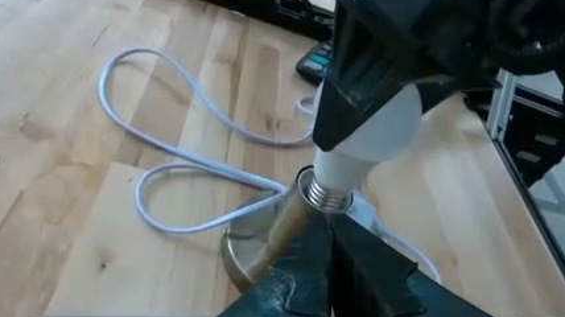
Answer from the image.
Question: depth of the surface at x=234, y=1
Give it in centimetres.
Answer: 59.1 cm.

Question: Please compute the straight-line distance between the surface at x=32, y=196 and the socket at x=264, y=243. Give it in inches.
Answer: 6.4 in.

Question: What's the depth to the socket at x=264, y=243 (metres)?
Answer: 0.315 m.

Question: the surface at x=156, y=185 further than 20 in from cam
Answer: No.

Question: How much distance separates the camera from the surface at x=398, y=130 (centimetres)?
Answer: 21.1 cm.

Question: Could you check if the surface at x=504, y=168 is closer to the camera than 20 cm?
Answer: No.

